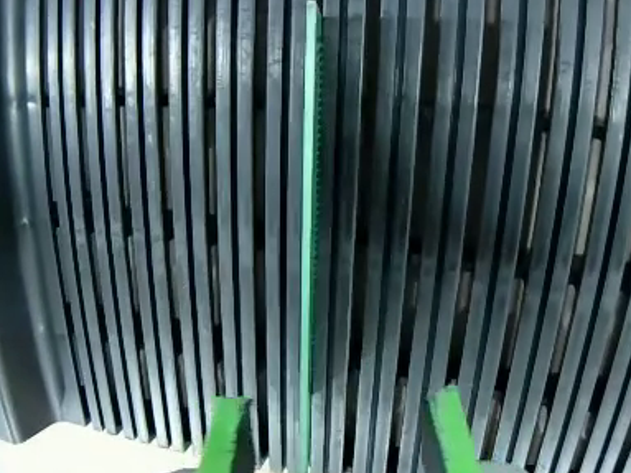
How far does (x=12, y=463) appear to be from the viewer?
0.289 m

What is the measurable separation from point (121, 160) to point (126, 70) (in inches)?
1.17

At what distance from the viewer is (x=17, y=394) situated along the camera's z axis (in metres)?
0.213

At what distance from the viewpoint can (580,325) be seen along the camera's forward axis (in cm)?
16.3

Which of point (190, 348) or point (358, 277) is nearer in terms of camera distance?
point (358, 277)

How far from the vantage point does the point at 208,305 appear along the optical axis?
7.63 inches

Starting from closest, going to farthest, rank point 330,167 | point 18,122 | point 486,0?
point 486,0 < point 330,167 < point 18,122

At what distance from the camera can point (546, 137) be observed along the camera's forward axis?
153 mm

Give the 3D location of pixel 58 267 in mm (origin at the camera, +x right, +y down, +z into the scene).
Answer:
(-95, 11, 206)

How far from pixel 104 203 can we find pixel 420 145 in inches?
4.15

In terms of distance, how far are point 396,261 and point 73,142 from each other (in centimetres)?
11.2

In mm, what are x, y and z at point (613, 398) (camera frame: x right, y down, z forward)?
(93, 50, 167)

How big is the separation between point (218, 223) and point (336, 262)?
0.126 ft

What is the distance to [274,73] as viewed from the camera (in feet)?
0.536

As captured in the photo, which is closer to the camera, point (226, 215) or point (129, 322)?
point (226, 215)

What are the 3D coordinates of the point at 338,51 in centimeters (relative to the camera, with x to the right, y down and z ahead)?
(0.6, -5.0, 15.7)

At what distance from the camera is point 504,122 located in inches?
5.96

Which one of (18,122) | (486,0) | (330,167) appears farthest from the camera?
(18,122)

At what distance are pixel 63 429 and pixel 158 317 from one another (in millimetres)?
113

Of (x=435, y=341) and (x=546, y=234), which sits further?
(x=435, y=341)

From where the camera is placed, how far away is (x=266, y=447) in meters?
0.215

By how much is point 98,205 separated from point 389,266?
0.098 m

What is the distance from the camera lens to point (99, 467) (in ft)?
0.867
